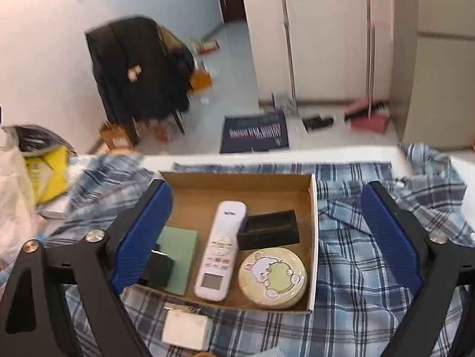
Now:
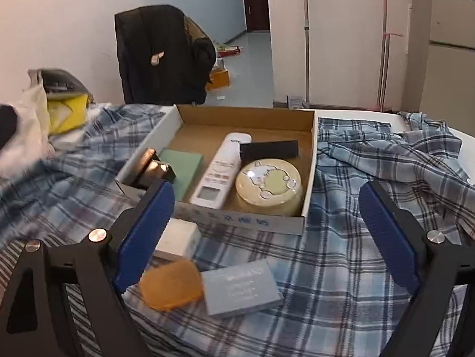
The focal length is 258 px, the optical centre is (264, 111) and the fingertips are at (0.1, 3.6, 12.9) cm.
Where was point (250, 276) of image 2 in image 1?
out of view
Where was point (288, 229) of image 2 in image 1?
[295, 312]
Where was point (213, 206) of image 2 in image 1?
[218, 297]
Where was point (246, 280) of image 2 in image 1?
out of view
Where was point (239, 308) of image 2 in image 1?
out of view
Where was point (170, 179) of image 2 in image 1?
[169, 268]
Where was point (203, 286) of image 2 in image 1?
out of view
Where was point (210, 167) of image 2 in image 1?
[208, 249]
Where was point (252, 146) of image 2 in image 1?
[248, 224]
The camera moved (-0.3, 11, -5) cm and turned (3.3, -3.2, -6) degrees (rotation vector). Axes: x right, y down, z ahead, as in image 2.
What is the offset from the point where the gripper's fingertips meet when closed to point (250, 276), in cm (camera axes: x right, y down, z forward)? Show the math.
Match in image 1: out of view, so can't triangulate
Depth ≈ 19.5 cm
Right of the camera ≈ -1.2 cm
Down from the camera ≈ 14.7 cm
From the fingertips = (right, down, depth) - fingertips = (-1.2, 14.7, 19.5) - (0.1, 3.6, 12.9) = (-1.3, 11.1, 6.6) cm
Between the fingers? no
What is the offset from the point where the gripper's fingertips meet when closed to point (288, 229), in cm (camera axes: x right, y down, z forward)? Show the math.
Match in image 1: (295, 312)
Lens distortion: too large to triangulate
Depth ≈ 25.0 cm
Right of the camera ≈ 2.5 cm
Down from the camera ≈ 12.4 cm
From the fingertips = (right, down, depth) - fingertips = (2.5, 12.4, 25.0) - (0.1, 3.6, 12.9) = (2.4, 8.8, 12.1) cm
Between the fingers? no
